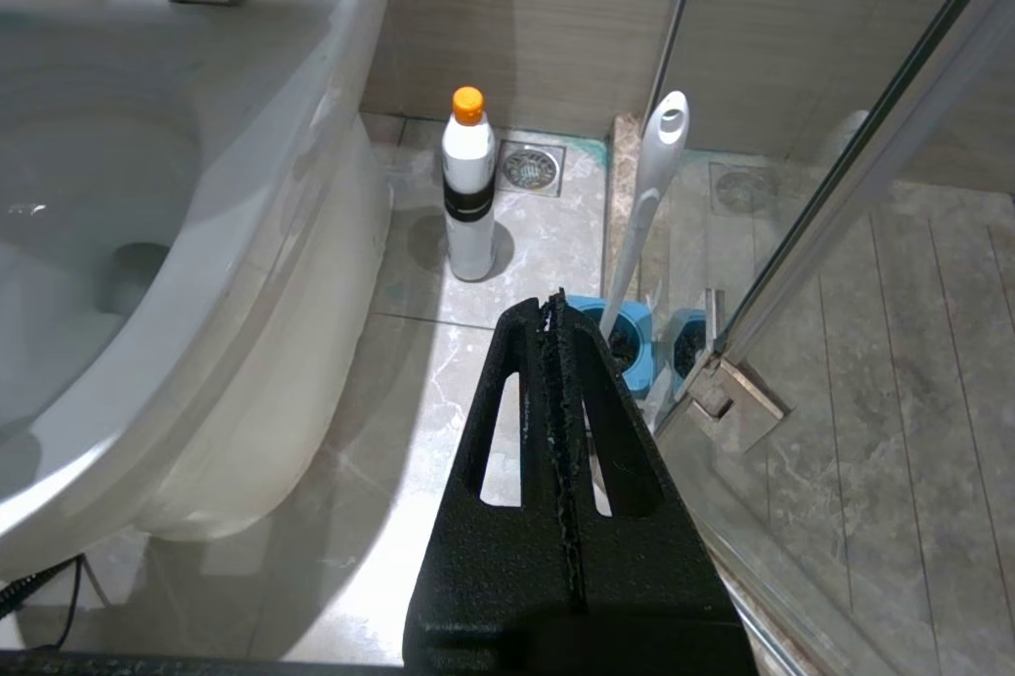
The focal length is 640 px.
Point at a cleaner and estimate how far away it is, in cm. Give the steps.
Location: (468, 145)
Opposite edges: (444, 183), (494, 183)
Size in the image = 494 - 444 = 50 px
Actual size ~ 5.4 cm
Distance = focal length * actual size / size in the image = 640 * 5.4 / 50 = 69.1 cm
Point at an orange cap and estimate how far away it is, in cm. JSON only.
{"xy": [468, 99], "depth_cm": 62.7}
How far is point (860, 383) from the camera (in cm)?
33.8
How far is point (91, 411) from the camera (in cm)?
32.7
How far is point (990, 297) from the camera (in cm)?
25.9
